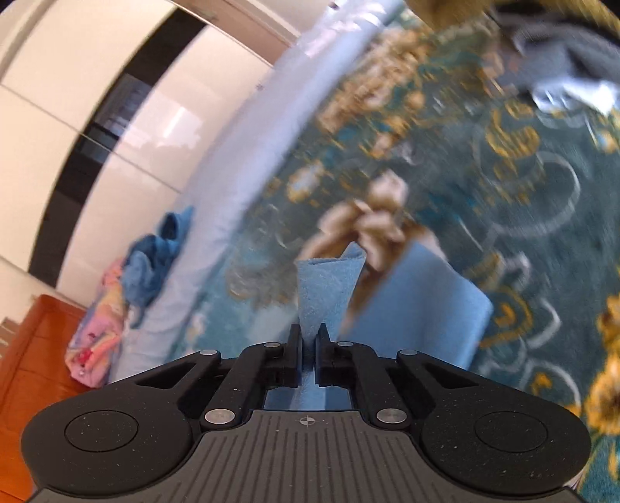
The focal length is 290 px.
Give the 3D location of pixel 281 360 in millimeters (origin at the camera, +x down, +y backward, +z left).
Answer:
(32, -95, 9)

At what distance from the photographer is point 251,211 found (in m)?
0.508

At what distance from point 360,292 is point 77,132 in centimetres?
199.1

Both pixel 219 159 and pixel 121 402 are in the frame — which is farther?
pixel 219 159

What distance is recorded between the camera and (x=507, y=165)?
16.1 cm

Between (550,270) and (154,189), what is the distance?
6.334 feet

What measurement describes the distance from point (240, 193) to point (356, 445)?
503 mm

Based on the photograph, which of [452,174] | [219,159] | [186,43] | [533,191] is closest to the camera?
[533,191]

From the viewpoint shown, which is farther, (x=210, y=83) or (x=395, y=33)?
(x=210, y=83)

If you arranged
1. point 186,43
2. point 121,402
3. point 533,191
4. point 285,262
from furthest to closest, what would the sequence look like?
point 186,43, point 285,262, point 533,191, point 121,402

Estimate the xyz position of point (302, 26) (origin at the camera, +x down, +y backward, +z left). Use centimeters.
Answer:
(-265.5, -241.8, 4.6)

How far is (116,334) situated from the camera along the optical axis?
1029mm

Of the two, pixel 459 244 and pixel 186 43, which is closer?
pixel 459 244

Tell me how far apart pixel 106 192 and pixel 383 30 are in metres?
1.765

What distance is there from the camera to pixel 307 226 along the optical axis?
33.7cm

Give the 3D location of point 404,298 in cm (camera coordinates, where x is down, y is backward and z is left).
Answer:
(2.1, -18.0, -6.3)

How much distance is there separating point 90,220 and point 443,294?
2.026m

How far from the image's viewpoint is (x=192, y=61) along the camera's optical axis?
1.388 m

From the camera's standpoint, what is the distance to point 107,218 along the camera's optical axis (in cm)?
154.7

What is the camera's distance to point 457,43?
0.258 m

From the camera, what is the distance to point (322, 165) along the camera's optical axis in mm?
376

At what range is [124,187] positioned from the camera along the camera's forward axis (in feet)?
5.025

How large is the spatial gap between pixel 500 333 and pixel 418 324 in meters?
0.052
